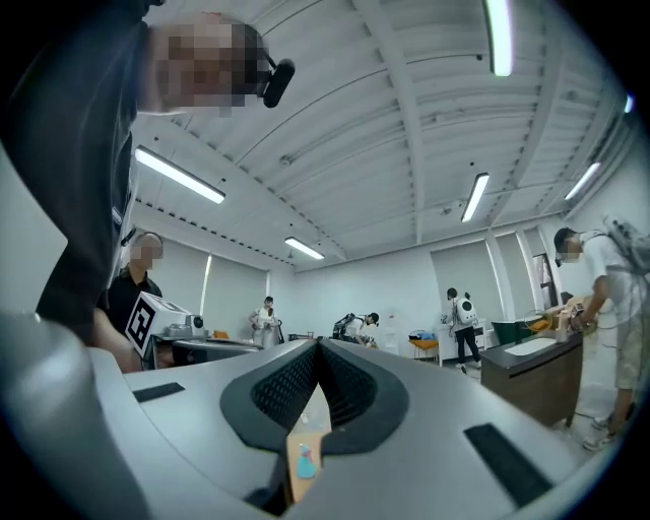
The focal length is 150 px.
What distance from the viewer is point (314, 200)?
7.284 ft

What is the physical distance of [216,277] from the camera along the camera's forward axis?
3095mm

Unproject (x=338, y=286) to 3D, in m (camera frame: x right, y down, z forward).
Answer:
(0.470, 0.627, 4.185)

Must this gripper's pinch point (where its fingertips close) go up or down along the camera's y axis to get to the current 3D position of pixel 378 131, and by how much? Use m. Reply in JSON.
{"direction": "up", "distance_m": 1.399}

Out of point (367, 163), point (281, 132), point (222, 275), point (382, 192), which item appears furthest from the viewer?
point (222, 275)

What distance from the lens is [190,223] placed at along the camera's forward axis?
2475 millimetres

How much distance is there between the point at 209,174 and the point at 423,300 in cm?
446.0

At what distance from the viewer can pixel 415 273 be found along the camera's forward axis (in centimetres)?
325.9

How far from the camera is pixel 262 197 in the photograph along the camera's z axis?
1891 millimetres

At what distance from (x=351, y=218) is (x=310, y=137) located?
1609mm

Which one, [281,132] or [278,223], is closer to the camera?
[281,132]

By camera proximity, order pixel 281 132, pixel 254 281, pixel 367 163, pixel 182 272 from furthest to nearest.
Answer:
pixel 254 281 > pixel 182 272 > pixel 367 163 > pixel 281 132

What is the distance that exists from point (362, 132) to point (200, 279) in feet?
12.333

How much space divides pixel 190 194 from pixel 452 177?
388.2 centimetres

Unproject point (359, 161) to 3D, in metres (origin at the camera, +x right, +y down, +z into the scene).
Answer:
(0.441, -1.211, 1.586)

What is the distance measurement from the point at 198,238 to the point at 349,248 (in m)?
3.517

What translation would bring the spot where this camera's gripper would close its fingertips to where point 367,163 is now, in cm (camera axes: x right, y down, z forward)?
(55.0, -126.6, 148.9)

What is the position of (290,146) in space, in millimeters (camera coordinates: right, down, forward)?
(-327, -1255, 1381)

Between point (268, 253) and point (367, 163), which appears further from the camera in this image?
point (268, 253)

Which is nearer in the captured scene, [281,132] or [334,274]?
[281,132]

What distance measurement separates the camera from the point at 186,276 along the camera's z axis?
2519mm

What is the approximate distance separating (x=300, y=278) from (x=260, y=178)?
3548 millimetres

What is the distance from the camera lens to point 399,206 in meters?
2.335

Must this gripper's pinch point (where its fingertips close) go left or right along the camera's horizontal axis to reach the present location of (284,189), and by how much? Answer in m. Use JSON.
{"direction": "left", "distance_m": 0.499}

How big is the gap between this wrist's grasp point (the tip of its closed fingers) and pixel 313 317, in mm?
4453

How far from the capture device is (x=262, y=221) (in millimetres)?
2668

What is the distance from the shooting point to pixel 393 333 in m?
2.922
